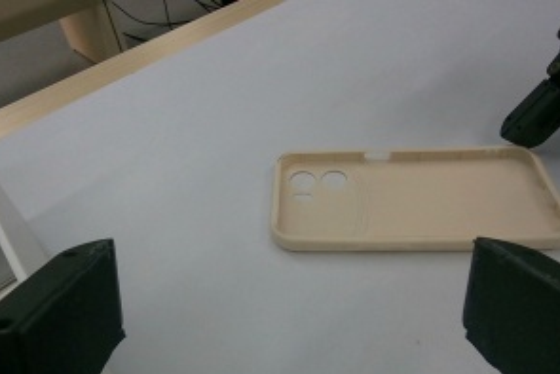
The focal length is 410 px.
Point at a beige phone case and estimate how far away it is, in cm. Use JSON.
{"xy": [409, 200], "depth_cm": 26.2}
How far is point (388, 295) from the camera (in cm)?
21.9
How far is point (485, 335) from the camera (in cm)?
8.9
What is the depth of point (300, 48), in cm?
41.4
